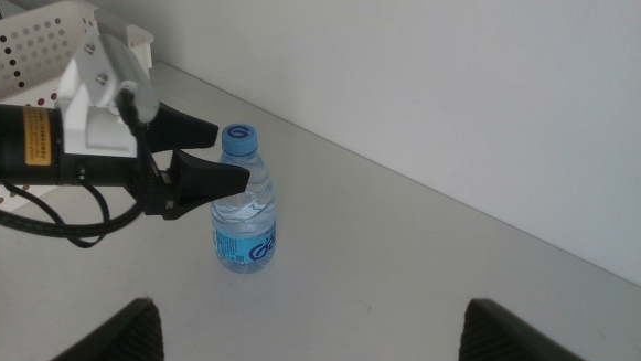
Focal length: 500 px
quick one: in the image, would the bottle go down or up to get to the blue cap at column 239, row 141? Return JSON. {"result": "up"}
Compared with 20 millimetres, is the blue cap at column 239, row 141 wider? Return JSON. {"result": true}
